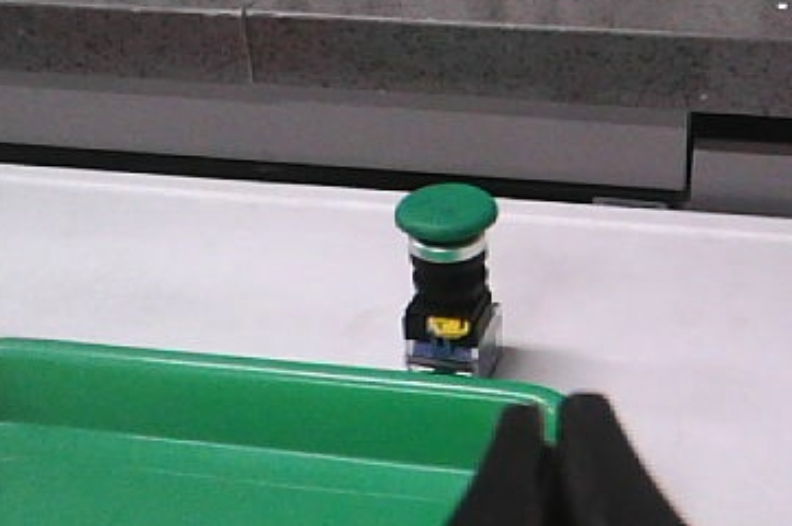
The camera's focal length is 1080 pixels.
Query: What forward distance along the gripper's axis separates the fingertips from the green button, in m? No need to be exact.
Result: 0.27 m
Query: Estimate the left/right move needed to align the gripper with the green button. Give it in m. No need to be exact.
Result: left by 0.04 m
